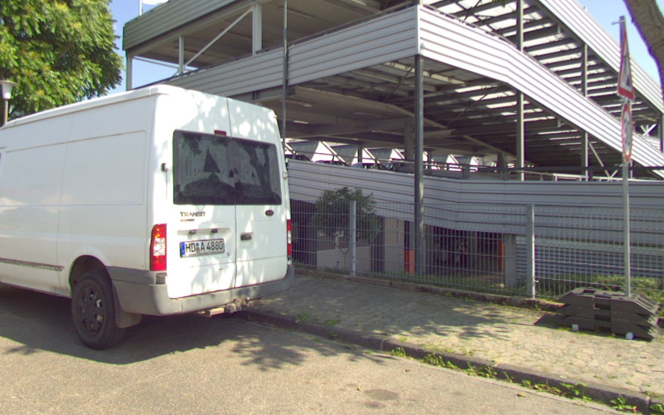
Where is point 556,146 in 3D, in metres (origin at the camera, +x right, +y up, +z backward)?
(9.16, 2.49, -22.32)

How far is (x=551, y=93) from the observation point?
1657 cm

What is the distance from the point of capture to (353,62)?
12613 millimetres

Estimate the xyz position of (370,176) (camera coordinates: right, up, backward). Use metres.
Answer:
(0.93, 0.75, -12.89)

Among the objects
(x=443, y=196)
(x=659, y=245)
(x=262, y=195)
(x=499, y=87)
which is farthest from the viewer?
(x=499, y=87)

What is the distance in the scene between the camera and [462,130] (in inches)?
779

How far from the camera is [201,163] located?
442 cm

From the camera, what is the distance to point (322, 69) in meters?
13.3

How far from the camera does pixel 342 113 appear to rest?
2011cm

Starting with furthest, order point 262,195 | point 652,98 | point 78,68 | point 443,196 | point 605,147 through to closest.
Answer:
point 652,98, point 605,147, point 78,68, point 443,196, point 262,195

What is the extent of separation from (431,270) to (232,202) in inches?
847

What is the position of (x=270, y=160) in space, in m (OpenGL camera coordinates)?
(-0.64, 0.48, -5.25)

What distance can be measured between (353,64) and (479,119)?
8.09 metres

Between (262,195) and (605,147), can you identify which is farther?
(605,147)

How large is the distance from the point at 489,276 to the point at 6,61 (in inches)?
864

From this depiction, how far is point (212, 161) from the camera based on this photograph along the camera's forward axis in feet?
14.8

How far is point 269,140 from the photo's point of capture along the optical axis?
5.29 meters

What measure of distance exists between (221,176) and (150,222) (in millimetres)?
820

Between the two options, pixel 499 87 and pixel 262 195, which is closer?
pixel 262 195

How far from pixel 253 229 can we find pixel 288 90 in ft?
32.7

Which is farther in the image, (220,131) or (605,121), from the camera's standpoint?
(605,121)

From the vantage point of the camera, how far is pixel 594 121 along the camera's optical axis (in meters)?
19.3

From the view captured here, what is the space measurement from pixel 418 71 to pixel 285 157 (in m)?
8.74
